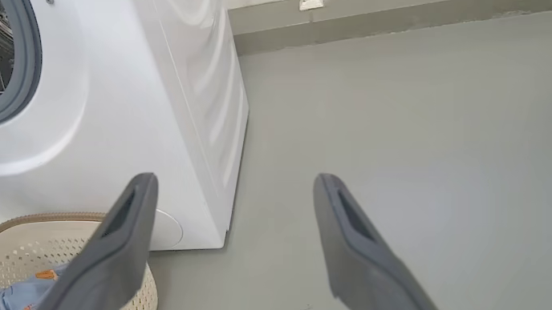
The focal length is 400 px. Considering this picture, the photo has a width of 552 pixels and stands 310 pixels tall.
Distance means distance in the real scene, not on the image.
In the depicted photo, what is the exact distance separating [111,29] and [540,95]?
0.80 metres

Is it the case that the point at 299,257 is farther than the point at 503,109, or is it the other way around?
the point at 503,109

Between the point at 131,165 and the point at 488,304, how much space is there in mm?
470

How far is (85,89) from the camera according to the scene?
438 mm

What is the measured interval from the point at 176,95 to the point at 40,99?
178mm

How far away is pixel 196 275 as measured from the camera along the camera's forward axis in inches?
23.94

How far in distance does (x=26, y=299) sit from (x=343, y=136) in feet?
1.98

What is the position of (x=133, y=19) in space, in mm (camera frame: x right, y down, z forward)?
(-143, -137, 378)

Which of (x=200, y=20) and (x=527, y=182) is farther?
(x=527, y=182)

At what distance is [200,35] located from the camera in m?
0.57

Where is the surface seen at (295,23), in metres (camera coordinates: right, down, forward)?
(0.056, -0.374, 1.123)

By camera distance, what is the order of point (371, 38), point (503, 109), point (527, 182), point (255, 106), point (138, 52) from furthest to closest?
1. point (371, 38)
2. point (255, 106)
3. point (503, 109)
4. point (527, 182)
5. point (138, 52)

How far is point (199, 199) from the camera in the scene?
21.35 inches

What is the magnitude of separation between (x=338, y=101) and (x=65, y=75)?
0.62m

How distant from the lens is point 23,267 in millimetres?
588

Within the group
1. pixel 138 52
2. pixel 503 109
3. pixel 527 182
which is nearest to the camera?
pixel 138 52

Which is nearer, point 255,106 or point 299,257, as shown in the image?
point 299,257

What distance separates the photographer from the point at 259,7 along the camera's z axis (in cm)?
123.8

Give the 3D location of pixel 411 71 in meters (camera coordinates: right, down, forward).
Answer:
(0.315, -0.196, 0.964)

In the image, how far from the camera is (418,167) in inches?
28.27

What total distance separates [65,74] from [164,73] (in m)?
0.12

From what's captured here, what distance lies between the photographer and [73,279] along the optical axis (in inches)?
2.72

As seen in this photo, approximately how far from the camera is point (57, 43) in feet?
1.35
